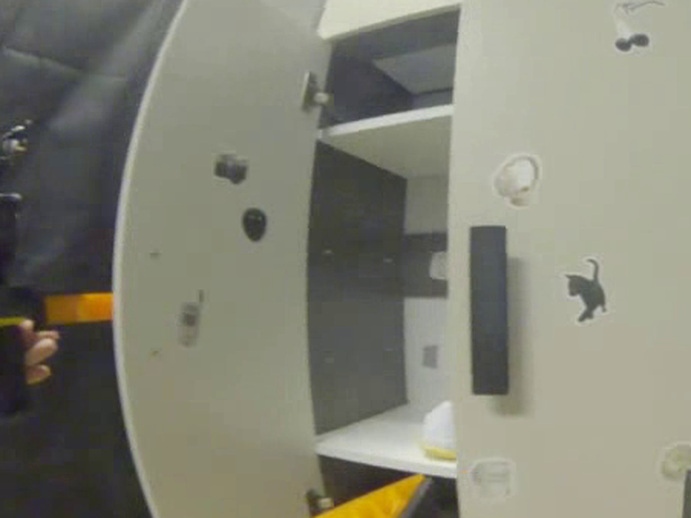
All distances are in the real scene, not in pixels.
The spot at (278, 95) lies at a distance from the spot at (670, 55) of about 44.1 cm.
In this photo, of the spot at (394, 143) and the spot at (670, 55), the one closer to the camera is the spot at (670, 55).
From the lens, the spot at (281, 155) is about 58.7 cm away.
